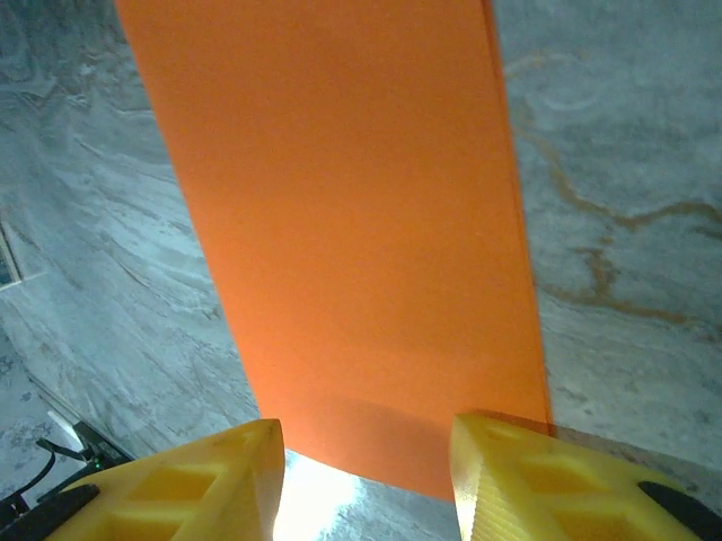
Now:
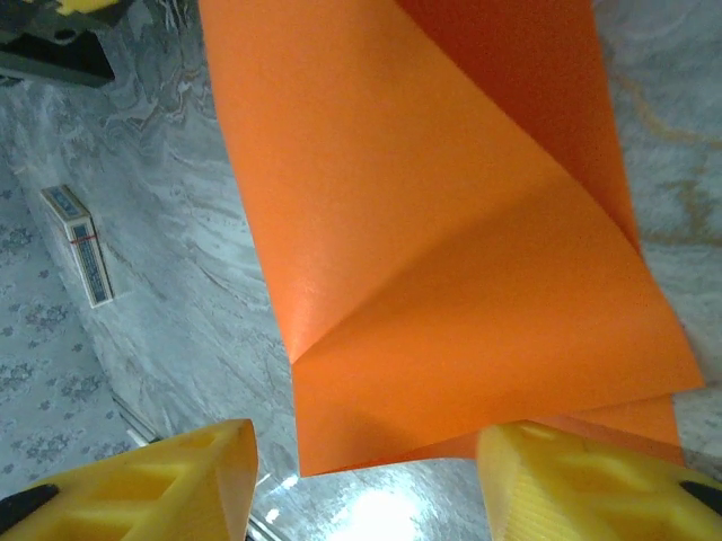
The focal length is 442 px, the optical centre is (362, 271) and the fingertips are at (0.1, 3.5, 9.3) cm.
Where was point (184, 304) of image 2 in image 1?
[102, 296]
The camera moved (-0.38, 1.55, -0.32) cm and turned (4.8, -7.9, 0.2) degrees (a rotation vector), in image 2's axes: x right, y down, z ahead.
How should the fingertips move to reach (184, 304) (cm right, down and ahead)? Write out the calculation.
Match in image 1: (102, 296)
Lens distortion: small
Without the rotation = (102, 296) rotated by (-4.8, 7.9, -0.2) degrees = (177, 331)
Shift in y = 331 - 304 = 27 px
Pixels from centre = 331 - 271 = 60 px
Depth = (focal length × move down - pixels from centre × move ahead) / shift = (442 × 1.55 - 60 × (-0.32)) / 27 = (685.1 - (-19.2)) / 27 = 704.3 / 27 = 26.1 cm
Right of the camera = (x - centre x) × depth / focal length = (184 - 362) × 26.1 / 442 = -10.5 cm
Down from the camera = (y - centre y) × depth / focal length = (304 - 271) × 26.1 / 442 = 1.9 cm
From the fingertips = (right, down, depth) - fingertips = (-10.5, 1.9, 26.1) - (0.1, 3.5, 9.3) = (-10.6, -1.6, 16.8) cm
Between the fingers? no
